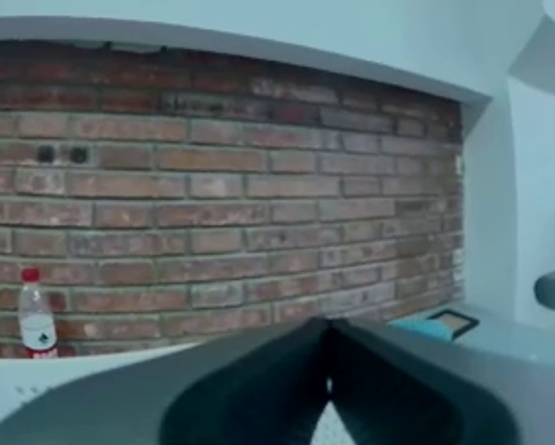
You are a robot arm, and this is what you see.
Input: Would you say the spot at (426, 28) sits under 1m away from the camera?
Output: Yes
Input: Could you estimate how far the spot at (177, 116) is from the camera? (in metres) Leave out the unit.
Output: 0.594
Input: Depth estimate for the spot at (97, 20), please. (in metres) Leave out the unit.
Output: 0.411
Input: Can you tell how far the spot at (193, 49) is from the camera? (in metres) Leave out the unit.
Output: 0.582
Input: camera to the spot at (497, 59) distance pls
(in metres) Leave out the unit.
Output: 0.658
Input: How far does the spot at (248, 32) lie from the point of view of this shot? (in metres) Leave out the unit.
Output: 0.480
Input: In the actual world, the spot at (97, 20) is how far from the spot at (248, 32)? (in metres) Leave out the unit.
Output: 0.273
